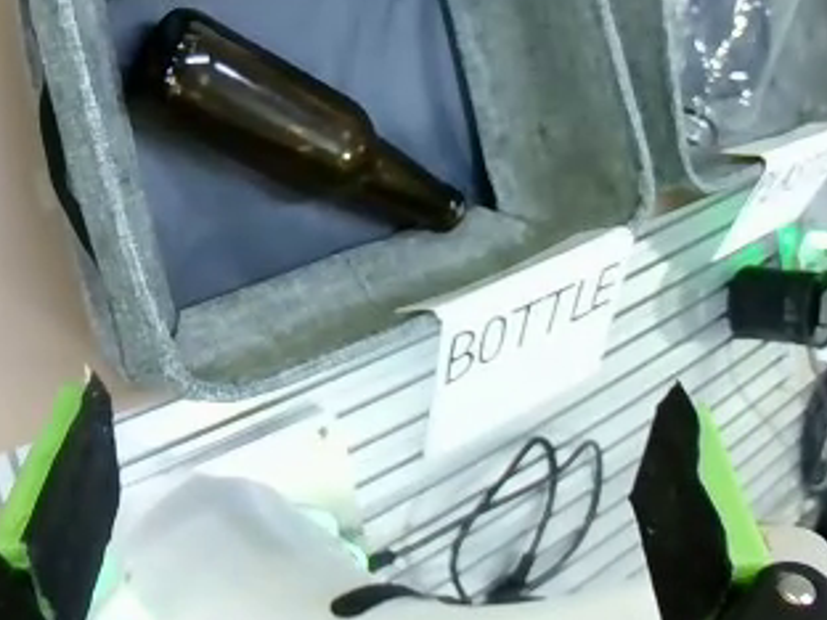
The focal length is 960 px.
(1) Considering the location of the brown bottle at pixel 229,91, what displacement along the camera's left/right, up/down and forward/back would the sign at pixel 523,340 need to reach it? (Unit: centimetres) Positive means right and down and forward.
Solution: (-14.3, -12.0, -3.7)
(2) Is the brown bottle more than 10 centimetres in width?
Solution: No.
